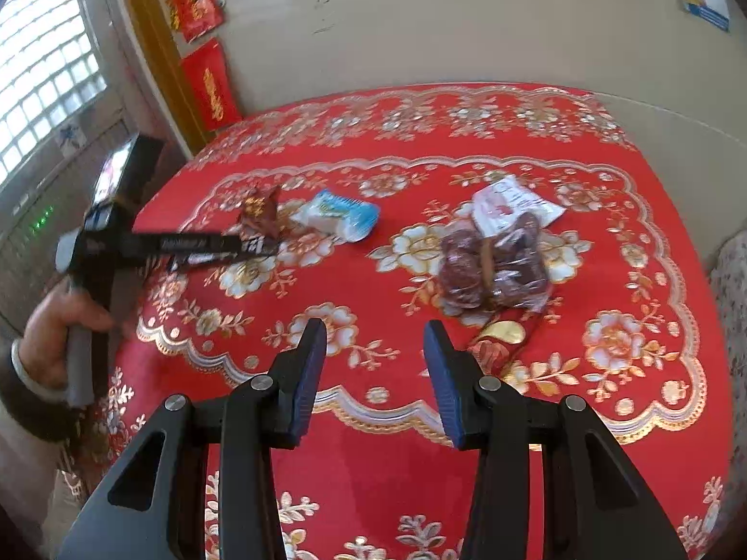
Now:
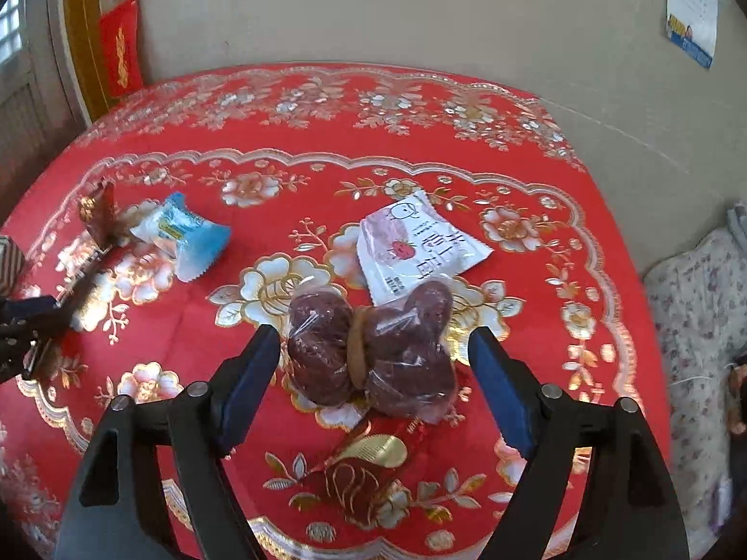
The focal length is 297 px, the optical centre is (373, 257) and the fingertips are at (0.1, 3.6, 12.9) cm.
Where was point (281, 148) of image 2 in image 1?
[398, 155]
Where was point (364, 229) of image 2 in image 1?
[478, 198]
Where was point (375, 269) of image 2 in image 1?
[489, 222]
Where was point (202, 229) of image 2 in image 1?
[361, 207]
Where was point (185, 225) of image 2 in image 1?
[346, 206]
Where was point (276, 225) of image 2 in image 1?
[410, 206]
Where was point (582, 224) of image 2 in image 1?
[633, 190]
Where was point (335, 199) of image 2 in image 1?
[450, 187]
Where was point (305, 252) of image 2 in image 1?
[436, 221]
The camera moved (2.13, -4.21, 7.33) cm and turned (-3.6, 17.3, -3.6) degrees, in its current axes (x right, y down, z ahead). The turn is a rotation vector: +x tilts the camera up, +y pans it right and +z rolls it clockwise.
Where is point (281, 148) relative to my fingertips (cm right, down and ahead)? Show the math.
Same point in image 1: (398, 155)
Lens distortion: too large to triangulate
Estimated depth ≈ 24.8 cm
Right of the camera ≈ -8.4 cm
Down from the camera ≈ -9.9 cm
From the fingertips = (right, down, depth) − fingertips = (-8.4, -9.9, 24.8) − (0.1, 3.6, 12.9) = (-8.5, -13.5, 11.9) cm
Would closing now pinch that exact spot? no
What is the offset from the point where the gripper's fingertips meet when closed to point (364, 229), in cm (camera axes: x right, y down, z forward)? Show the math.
Same point in image 1: (478, 198)
Lens distortion: too large to triangulate
Estimated depth ≈ 16.0 cm
Right of the camera = (x − centre x) × depth / focal length = (364 − 373) × 16.0 / 297 = -0.5 cm
Down from the camera = (y − centre y) × depth / focal length = (229 − 257) × 16.0 / 297 = -1.5 cm
From the fingertips = (right, down, depth) − fingertips = (-0.5, -1.5, 16.0) − (0.1, 3.6, 12.9) = (-0.6, -5.1, 3.1) cm
Would closing now pinch that exact spot? no
